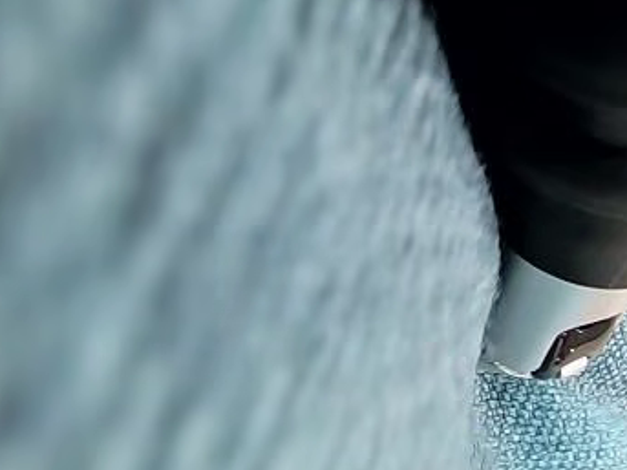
1. The spot at pixel (88, 306) to the spot at pixel (339, 72), how far in cm? Number only.
3.0
2. please estimate depth for the spot at pixel (339, 72)
(Unit: cm) Number only.
5.4
3. Give me the direct distance from the spot at pixel (130, 401) to the spot at pixel (381, 397). (Unit: cm) Number only.
2.9
4. What's the camera depth reading for the spot at pixel (415, 388) in cm? Number only.
7.0
5. Please tell me the depth of the spot at pixel (381, 397) as seen from the camera. (Unit: cm) Number only.
6.5
